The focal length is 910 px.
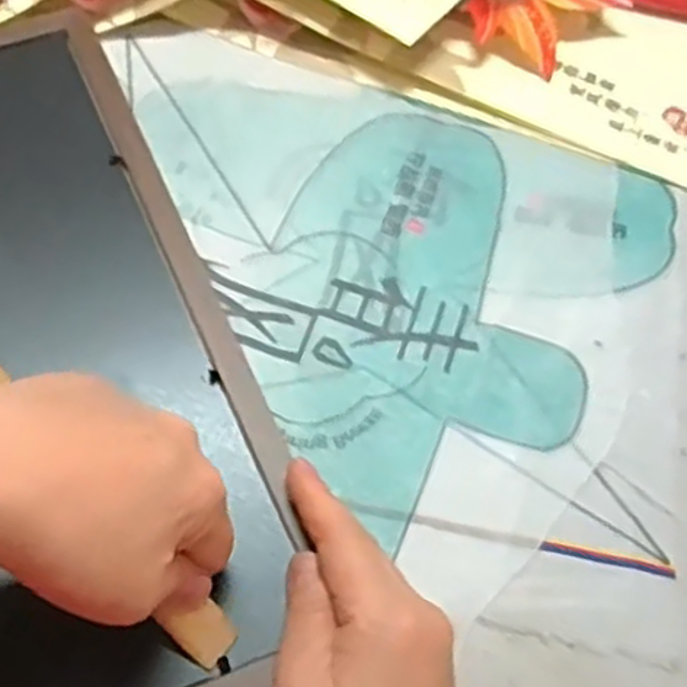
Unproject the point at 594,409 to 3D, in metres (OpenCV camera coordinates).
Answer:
(0.117, 0.032, 0.443)

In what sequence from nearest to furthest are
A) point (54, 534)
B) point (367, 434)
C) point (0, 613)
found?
point (54, 534) < point (0, 613) < point (367, 434)

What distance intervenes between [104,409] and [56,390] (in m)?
0.02

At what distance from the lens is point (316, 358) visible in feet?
1.43

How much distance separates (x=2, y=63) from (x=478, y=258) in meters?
0.26

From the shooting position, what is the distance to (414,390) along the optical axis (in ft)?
1.42

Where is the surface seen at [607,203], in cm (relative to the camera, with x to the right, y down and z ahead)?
(13.7, -7.2, 50.7)

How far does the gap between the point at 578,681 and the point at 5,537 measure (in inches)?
9.82

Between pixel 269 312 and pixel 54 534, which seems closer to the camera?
pixel 54 534

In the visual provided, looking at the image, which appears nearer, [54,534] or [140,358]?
[54,534]

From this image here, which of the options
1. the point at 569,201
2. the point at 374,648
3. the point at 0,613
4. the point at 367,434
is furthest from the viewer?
the point at 569,201

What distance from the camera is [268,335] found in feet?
1.44

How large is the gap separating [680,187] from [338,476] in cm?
25.5

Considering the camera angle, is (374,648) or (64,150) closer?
(374,648)

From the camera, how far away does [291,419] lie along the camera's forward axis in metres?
0.42

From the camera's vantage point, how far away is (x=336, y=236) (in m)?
0.48

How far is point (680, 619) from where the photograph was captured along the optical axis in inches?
15.54

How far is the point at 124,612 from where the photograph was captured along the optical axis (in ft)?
0.86

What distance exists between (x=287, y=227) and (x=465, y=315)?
101 millimetres

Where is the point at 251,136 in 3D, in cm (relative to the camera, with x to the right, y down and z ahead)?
(-5.1, -11.1, 50.4)

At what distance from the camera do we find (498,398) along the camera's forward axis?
43.8 cm

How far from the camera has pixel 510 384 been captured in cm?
44.3

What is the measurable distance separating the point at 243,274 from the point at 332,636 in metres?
0.21
